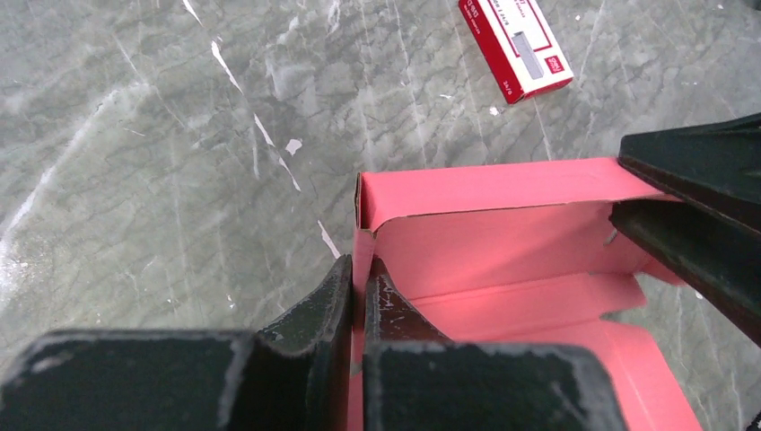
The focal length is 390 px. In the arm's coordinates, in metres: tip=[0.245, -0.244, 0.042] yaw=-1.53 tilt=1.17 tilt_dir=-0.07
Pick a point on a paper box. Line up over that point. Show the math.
Paper box: pixel (505, 255)
Spot straight below the gripper: (349, 272)
Error right in the picture ≈ 0.063 m
Error up in the picture ≈ 0.007 m
Picture right, in the arm's axes = (cos(yaw), sin(yaw)) = (cos(-1.53), sin(-1.53)) = (0.041, -0.999)
Picture up, in the arm's axes = (-sin(yaw), cos(yaw)) = (0.999, 0.041)
Move = error right × picture right + error up × picture up = 0.063 × (0.041, -0.999) + 0.007 × (0.999, 0.041) = (0.010, -0.063) m
Goal = tip + move = (0.245, -0.244) + (0.010, -0.063) = (0.255, -0.307) m
Distance to move = √(0.010² + (-0.063)²) = 0.064 m
Lined up already (within 0.02 m)? 0.064 ≥ 0.02, so no
